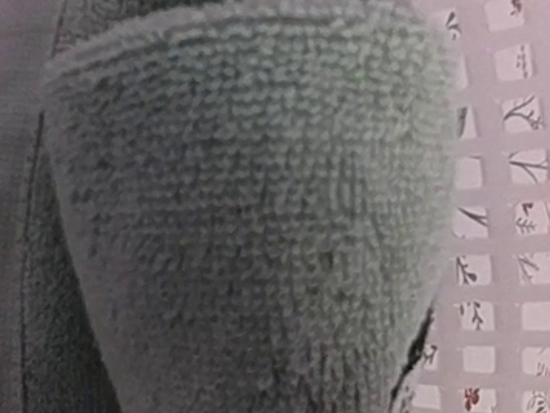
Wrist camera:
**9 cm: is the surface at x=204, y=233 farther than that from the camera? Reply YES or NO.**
NO.

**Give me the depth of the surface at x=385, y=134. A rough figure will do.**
The camera is 7 cm from the surface at x=385, y=134.

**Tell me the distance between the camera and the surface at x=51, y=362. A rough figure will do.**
The surface at x=51, y=362 sits about 8 cm away.

